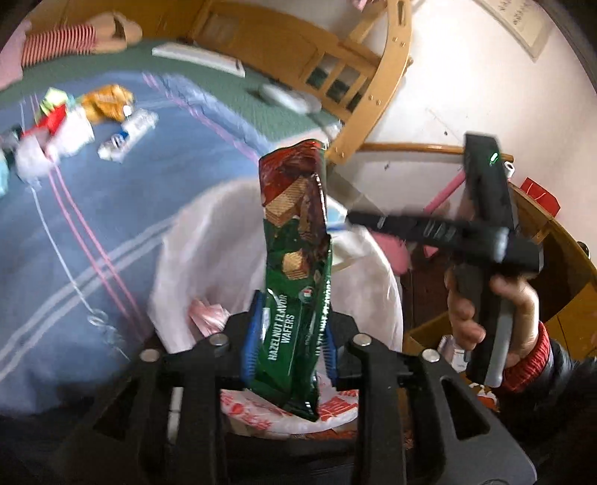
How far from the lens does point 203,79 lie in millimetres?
609

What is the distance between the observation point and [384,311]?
0.29m

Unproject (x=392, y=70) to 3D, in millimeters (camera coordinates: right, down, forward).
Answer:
(361, -593, 581)

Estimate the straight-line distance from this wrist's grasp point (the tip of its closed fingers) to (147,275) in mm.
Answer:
147

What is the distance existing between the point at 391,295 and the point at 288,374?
0.24 meters

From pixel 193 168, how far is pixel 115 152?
0.12m

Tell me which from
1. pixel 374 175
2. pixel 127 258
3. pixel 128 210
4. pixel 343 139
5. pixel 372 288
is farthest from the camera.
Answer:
pixel 374 175

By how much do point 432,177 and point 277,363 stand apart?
1.48 m

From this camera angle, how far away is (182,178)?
0.28 metres

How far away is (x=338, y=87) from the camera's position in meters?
1.07

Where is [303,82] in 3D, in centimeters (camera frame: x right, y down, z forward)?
(7.8, -90.7, 110.4)

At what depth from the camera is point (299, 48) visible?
3.236 feet

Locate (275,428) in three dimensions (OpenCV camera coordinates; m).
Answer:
(-0.011, 0.141, 0.129)

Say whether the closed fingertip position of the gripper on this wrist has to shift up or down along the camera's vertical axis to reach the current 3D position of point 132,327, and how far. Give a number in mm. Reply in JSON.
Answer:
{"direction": "down", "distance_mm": 48}

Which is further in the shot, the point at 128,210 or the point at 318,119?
the point at 318,119

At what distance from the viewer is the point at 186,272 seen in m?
0.17

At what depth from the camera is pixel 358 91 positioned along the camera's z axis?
1.03 m

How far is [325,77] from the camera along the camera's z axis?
1.06 meters

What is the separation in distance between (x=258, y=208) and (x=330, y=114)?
109.6 centimetres

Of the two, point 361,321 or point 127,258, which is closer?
point 127,258

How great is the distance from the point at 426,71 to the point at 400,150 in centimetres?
53.5

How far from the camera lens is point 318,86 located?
43.27 inches

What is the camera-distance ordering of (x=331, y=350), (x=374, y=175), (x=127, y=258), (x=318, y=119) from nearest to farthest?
1. (x=331, y=350)
2. (x=127, y=258)
3. (x=318, y=119)
4. (x=374, y=175)

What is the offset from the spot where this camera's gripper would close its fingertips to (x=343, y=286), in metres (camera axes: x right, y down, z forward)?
(0.084, 0.039, 0.220)

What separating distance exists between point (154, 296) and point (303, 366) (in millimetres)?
133

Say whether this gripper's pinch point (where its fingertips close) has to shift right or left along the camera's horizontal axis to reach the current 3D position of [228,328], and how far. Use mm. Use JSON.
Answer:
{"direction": "left", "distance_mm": 25}
